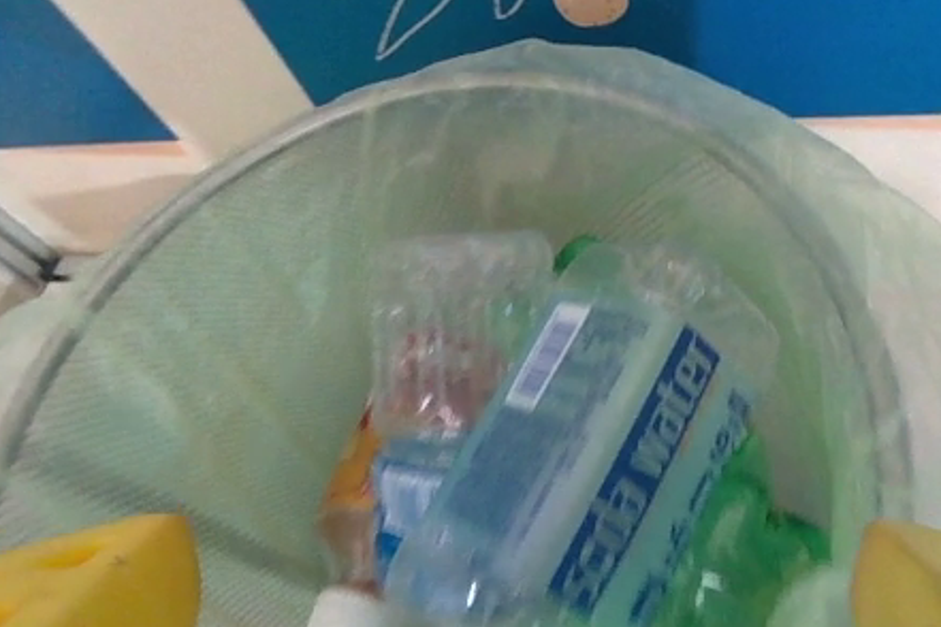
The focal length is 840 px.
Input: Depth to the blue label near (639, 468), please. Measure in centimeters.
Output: Approx. 21.0 centimeters
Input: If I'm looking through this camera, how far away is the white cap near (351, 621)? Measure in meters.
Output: Approx. 0.295 meters
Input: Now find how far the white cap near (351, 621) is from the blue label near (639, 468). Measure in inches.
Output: Approx. 5.7 inches
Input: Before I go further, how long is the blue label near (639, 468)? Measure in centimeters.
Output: Approx. 7.5 centimeters
